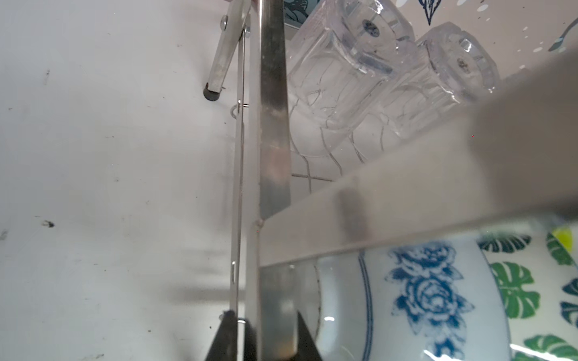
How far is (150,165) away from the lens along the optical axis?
21.3 cm

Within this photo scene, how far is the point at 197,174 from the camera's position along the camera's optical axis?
0.230m

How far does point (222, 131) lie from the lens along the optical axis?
0.831 feet

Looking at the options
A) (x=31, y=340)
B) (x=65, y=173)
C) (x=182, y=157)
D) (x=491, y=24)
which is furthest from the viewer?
(x=491, y=24)

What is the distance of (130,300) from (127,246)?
3.5 centimetres

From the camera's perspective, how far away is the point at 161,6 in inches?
10.42

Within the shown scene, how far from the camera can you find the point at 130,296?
0.182 metres

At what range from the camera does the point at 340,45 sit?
149 millimetres

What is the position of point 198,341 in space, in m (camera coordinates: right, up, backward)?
(-0.066, -0.108, -0.194)

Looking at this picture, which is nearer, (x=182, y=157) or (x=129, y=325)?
(x=129, y=325)

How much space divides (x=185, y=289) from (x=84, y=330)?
0.065 meters

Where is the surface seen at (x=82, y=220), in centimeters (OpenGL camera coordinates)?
(-14.8, -2.7, -18.0)

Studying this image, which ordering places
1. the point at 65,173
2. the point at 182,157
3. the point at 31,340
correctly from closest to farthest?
the point at 31,340 → the point at 65,173 → the point at 182,157

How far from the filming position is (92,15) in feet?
0.743

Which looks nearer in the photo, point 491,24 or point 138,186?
point 138,186

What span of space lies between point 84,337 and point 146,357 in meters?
0.040

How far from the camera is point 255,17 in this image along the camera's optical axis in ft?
0.368

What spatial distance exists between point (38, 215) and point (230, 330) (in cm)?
18.2

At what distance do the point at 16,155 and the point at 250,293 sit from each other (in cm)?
21.0

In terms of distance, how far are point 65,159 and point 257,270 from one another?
7.74 inches

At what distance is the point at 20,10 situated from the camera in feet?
0.649

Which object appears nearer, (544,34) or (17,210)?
(17,210)

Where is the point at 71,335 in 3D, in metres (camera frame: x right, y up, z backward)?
(-0.138, -0.092, -0.161)
